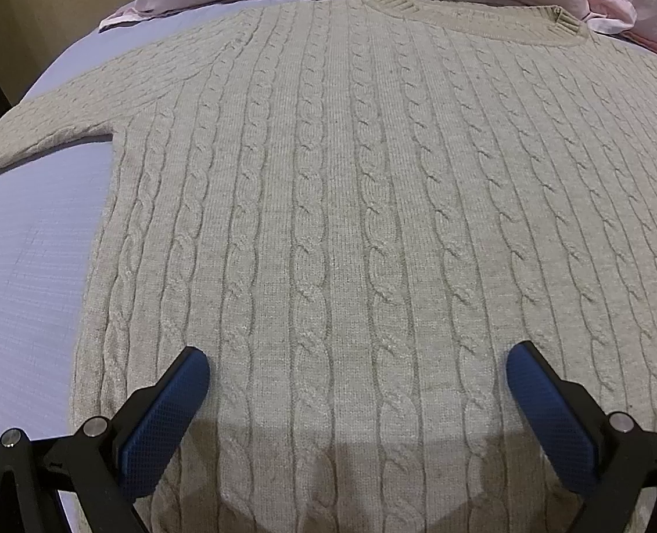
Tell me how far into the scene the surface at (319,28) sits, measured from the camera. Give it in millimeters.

Depth: 229 mm.

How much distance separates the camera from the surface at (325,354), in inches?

I'd say 4.5 in.

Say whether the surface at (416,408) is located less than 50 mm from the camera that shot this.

No

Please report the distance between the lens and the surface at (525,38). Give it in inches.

Estimated at 8.5 in.

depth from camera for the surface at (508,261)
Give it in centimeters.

I'd say 12.4 cm.

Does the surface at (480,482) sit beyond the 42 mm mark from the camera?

Yes

